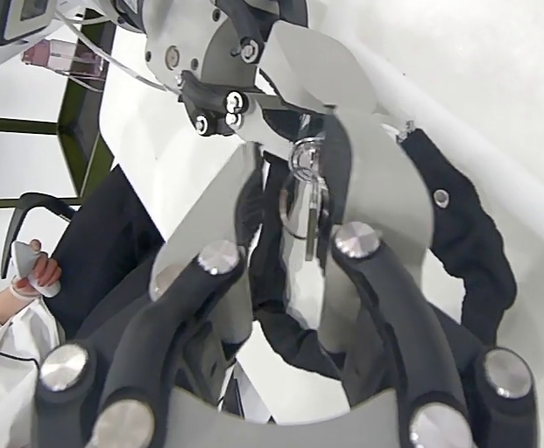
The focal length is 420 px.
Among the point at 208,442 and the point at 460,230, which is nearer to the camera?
the point at 208,442

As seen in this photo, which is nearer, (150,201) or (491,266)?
(491,266)

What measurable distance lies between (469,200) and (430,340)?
0.113 m

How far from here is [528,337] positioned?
7.97 inches

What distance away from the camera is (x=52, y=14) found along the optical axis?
6.15 inches

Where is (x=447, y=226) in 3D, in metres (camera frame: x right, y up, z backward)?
(0.071, -0.001, -0.169)

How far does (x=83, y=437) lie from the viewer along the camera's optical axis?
0.070m

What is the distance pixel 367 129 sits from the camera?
0.107m

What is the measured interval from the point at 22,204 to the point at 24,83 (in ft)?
10.106

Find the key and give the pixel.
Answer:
[302, 202]

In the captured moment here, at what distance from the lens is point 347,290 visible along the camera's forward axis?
0.090 metres

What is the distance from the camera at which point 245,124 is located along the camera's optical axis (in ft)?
0.616

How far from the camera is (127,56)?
53.2 cm

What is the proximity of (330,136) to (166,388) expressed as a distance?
0.241 feet

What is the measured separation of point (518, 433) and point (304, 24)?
6.26 inches

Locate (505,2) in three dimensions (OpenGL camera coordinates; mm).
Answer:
(97, 91, -152)

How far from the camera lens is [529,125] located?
15.3cm

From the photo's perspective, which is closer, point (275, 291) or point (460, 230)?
point (460, 230)
